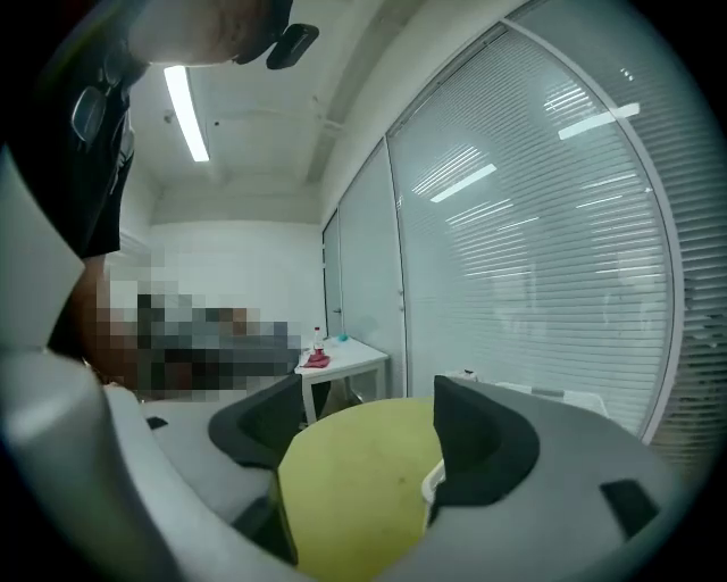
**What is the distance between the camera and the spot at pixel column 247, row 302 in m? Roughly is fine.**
2.4 m.

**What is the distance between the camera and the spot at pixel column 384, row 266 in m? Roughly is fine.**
1.2 m.

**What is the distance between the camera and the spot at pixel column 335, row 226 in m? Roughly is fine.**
2.2 m.

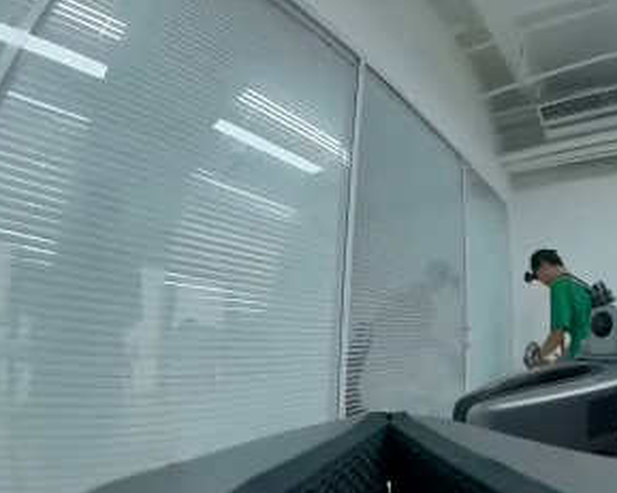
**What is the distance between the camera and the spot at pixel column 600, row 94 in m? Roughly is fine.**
1.9 m.

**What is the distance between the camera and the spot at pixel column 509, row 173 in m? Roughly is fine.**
2.7 m.

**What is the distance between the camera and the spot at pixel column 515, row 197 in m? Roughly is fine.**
2.6 m.

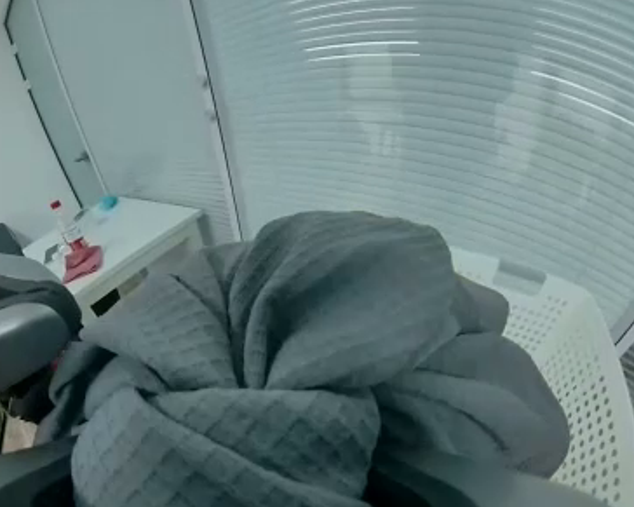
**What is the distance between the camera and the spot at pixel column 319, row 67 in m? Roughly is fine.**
0.5 m.

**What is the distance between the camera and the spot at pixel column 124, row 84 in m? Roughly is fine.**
0.8 m.

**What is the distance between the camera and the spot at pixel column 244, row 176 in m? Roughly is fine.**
0.8 m.

